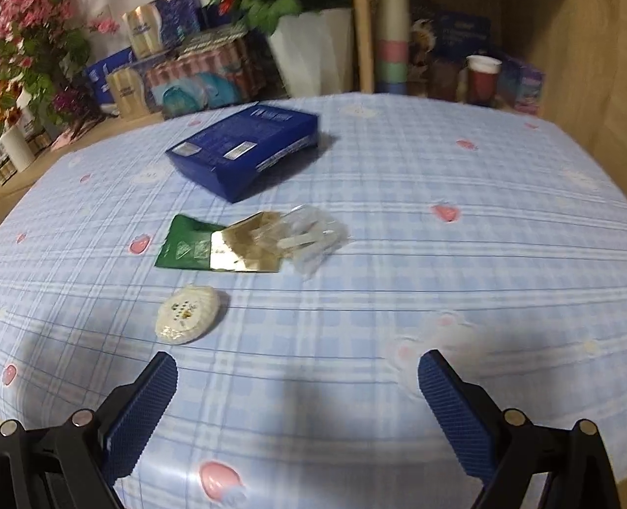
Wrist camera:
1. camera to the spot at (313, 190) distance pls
0.296 meters.
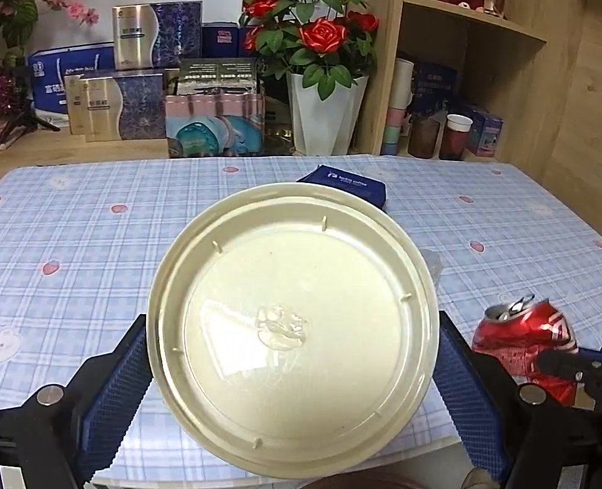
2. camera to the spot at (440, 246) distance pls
0.554 meters.
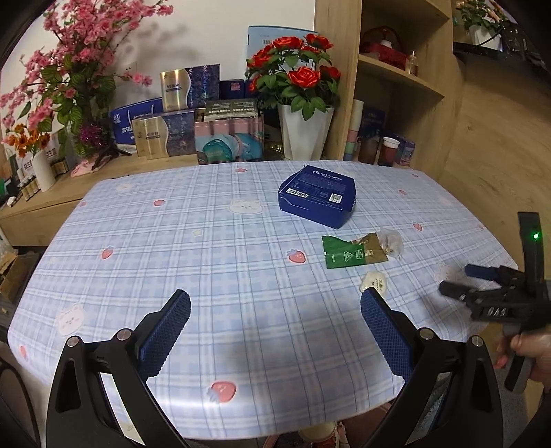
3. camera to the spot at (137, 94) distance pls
0.659 meters.
